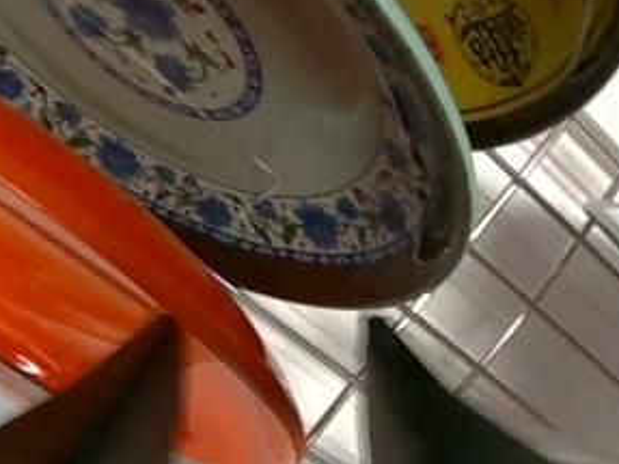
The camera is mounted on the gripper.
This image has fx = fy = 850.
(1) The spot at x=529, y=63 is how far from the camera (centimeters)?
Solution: around 17.7 centimeters
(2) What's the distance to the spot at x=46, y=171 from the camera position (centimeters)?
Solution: around 10.1 centimeters
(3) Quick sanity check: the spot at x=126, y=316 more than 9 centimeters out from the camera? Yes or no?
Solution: yes
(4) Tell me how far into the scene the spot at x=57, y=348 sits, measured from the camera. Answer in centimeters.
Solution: around 16.4 centimeters
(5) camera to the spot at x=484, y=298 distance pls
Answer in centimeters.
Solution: around 29.9 centimeters
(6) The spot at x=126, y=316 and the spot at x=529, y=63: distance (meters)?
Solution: around 0.098 meters
